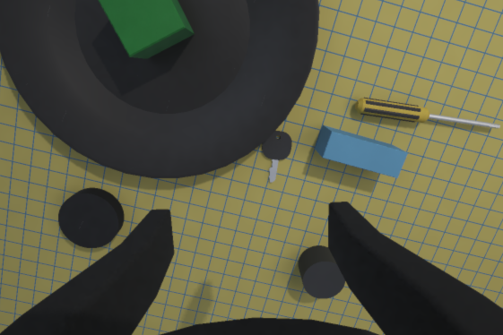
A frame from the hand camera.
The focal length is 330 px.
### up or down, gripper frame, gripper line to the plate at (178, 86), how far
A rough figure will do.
2 in up in the tool frame.

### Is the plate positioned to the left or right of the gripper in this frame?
Should be left.

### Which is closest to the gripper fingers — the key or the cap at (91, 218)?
The closer one is the key.

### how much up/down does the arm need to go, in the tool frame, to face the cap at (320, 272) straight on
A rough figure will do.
Nudge it 4 in down.

